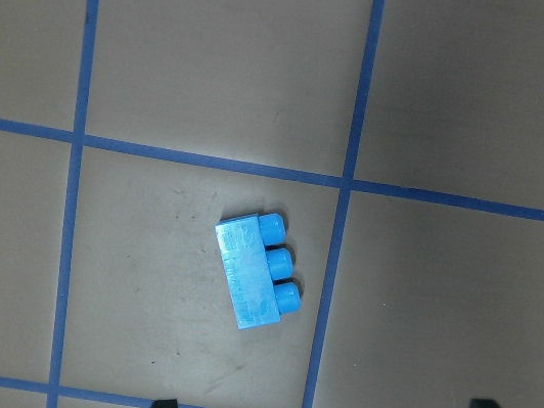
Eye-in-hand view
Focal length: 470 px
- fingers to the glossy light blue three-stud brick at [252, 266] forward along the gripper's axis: 0.250 m
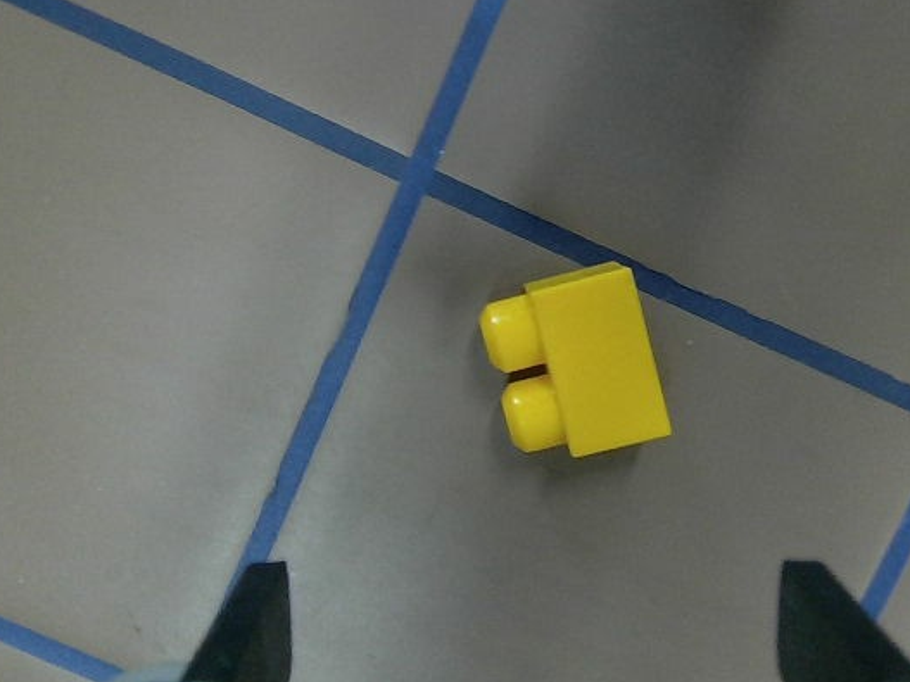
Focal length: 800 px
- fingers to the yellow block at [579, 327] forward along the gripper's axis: 0.128 m
